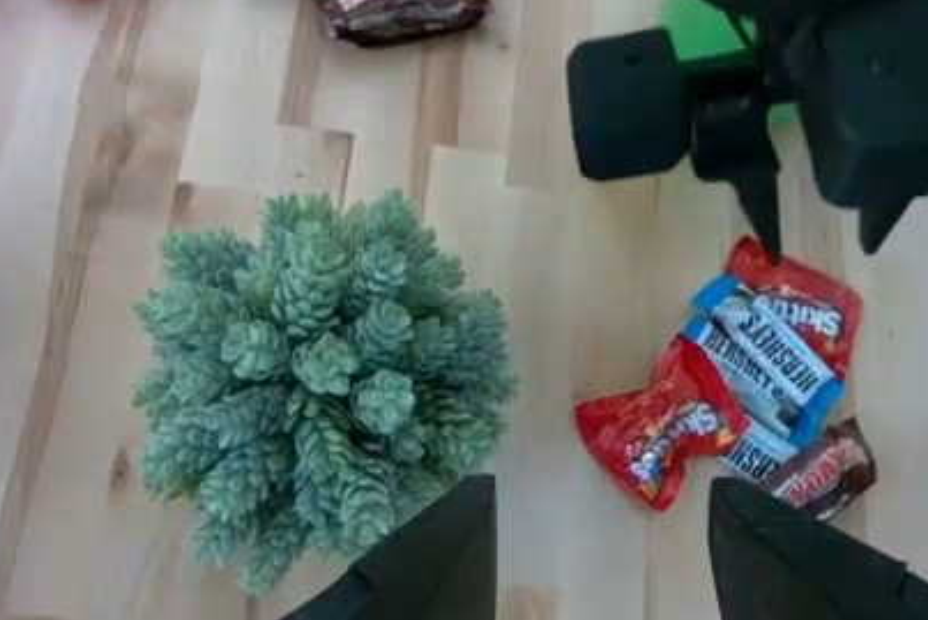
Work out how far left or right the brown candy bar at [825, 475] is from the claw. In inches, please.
Just about 5.3 inches right.
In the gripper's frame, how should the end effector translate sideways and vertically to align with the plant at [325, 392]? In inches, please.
In the gripper frame, pointing the fingers straight at the plant at [325, 392] calls for a shift of 3.2 inches left and 1.3 inches down.
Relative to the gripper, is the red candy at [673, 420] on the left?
Nope.
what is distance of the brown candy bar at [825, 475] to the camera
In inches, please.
Close to 15.0 inches.
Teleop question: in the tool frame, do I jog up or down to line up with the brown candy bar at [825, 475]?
The gripper should go down.
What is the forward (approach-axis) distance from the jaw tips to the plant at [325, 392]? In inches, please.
5.3 inches.
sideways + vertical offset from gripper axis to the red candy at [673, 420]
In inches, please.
It's 2.2 inches right and 3.7 inches down in the gripper's frame.
